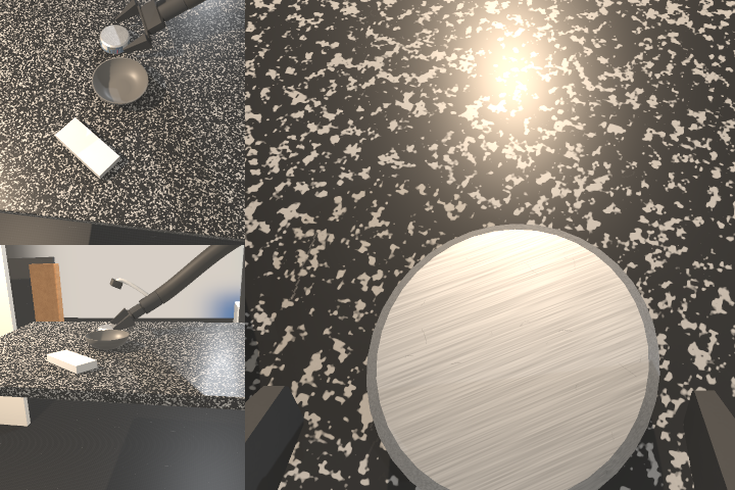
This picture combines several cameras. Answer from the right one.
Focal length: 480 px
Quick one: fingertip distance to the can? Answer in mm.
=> 12 millimetres
